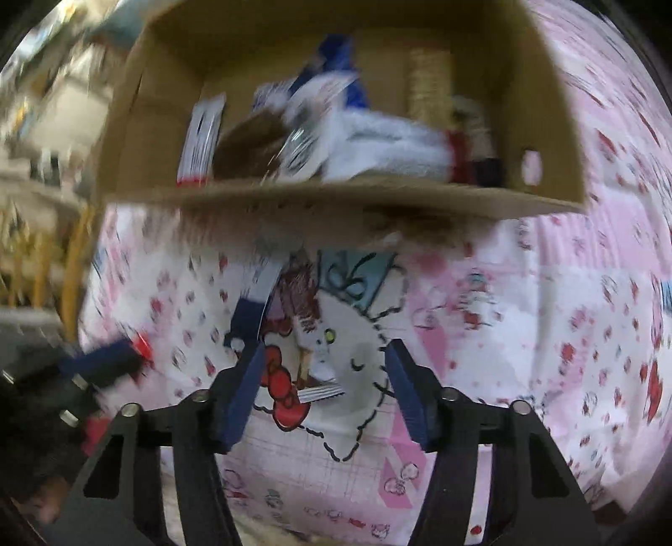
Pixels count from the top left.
Q: How far is the point at (314,70) from where the picture was taken?
1: 12.5 centimetres
2: 6.0 centimetres
A: 1
Q: what is distance of the point at (385,137) to the camera
1: 11.0 centimetres
2: 6.1 centimetres
A: 1
Q: how far is it the point at (143,167) to the point at (104,278)
1: 34.6 centimetres
2: 17.0 centimetres
A: 2
Q: Given the point at (409,280) and the point at (322,170), return the one farther from the camera.
1: the point at (409,280)
2: the point at (322,170)
A: 1
Q: how much further back is the point at (143,167) compared to the point at (491,116)
1: 3.9 centimetres
2: 6.3 centimetres
3: 2.3 centimetres
4: 10.4 centimetres
A: 1
Q: What is the depth value of the point at (104,278)?
1: 8.6 centimetres
2: 23.7 centimetres
3: 14.3 centimetres
4: 5.2 centimetres
A: 2
Q: How far off is the point at (314,70) from the point at (409,280)?
1: 14.8 centimetres
2: 29.7 centimetres
3: 7.4 centimetres
A: 1
Q: Any idea how far the point at (491,116) is from the point at (322,170)?
1: 20.0 centimetres
2: 9.4 centimetres
3: 13.7 centimetres
A: 3
